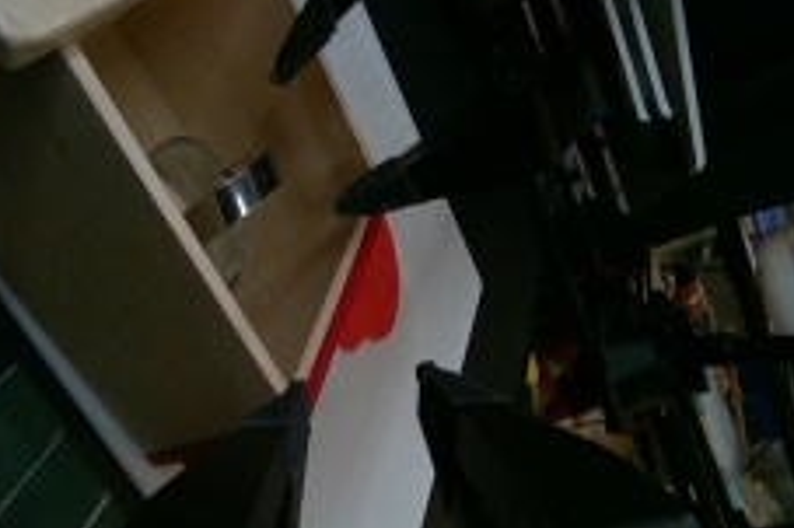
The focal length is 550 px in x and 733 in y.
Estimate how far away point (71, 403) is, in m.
0.20
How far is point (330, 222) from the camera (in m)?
0.23
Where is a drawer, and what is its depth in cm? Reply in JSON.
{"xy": [50, 173], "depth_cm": 14.9}
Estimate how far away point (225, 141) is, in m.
0.24
